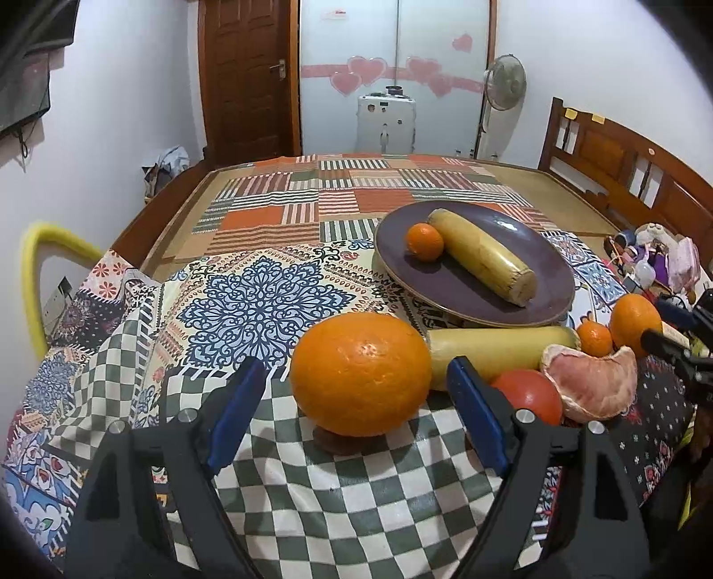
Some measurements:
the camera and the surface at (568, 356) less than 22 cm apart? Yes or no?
Yes.

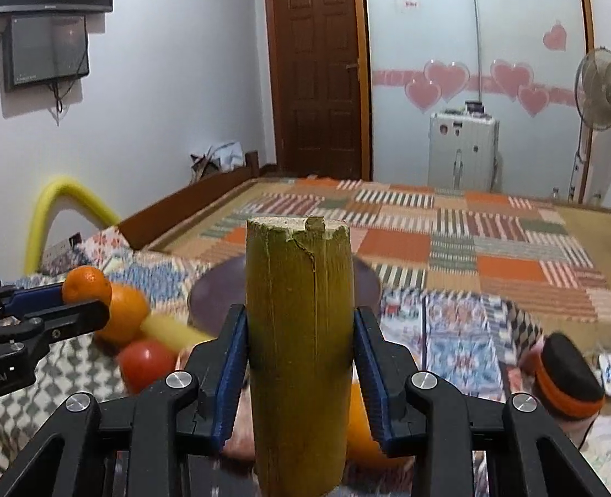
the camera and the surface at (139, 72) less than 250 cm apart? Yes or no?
Yes.

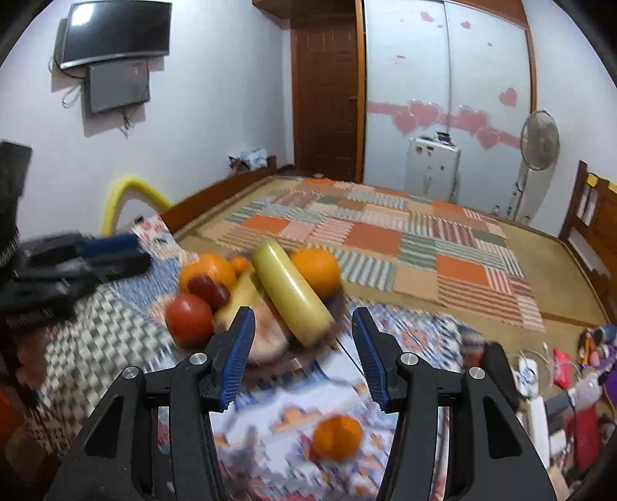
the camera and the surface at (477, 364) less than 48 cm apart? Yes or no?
Yes.

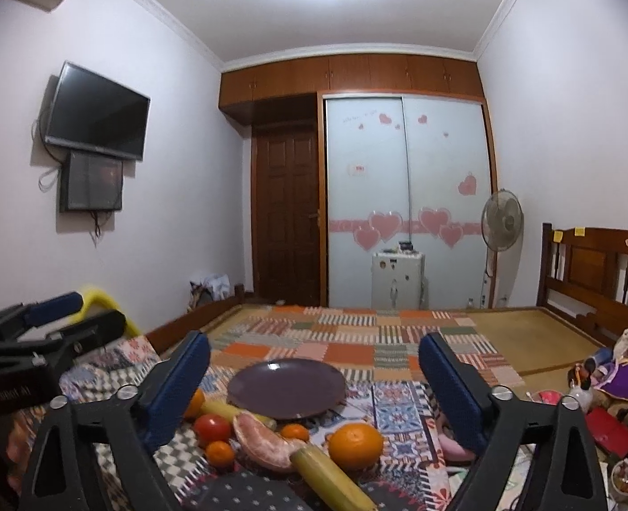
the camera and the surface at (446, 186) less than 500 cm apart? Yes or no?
Yes.

